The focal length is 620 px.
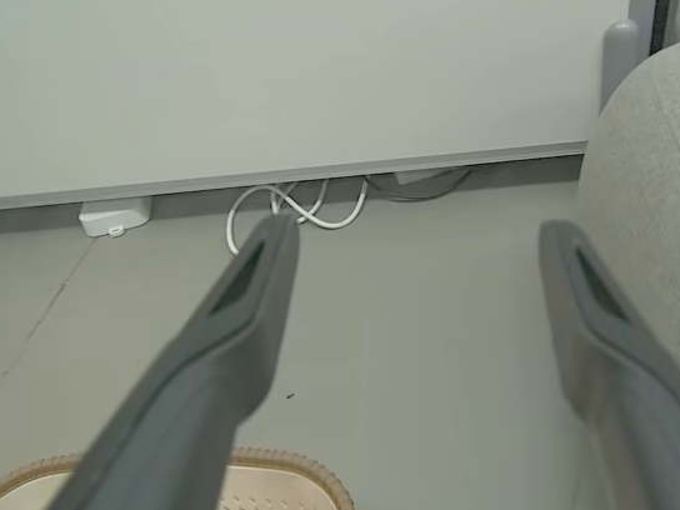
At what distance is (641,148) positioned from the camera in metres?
0.35

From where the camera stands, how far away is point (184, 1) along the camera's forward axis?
0.68m

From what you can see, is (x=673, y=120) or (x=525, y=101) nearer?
(x=673, y=120)

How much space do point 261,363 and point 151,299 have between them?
0.76 m

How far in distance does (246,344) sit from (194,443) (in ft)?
0.05

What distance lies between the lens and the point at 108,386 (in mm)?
725

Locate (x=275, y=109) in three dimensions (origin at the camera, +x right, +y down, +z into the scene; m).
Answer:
(-0.080, -0.182, 0.765)

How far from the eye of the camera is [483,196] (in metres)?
0.83

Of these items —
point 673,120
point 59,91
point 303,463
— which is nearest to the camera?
point 673,120

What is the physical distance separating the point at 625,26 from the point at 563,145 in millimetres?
171

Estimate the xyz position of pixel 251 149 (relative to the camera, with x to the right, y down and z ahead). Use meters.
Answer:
(-0.114, -0.140, 0.812)

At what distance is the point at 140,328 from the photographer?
0.78 m

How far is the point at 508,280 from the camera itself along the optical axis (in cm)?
71.3

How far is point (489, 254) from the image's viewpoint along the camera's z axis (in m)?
0.75

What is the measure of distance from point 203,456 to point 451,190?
2.629 ft

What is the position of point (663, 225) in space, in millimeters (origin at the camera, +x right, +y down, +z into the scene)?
(170, -15, 303)

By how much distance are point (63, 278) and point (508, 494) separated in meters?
0.65

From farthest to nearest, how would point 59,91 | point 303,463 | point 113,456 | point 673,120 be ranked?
point 59,91 → point 303,463 → point 673,120 → point 113,456

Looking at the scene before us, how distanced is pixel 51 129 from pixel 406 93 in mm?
459

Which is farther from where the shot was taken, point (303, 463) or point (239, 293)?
point (303, 463)

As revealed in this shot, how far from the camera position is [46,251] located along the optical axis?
3.057 ft

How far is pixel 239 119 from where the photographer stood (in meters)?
0.78

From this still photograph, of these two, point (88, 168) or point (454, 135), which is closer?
point (454, 135)
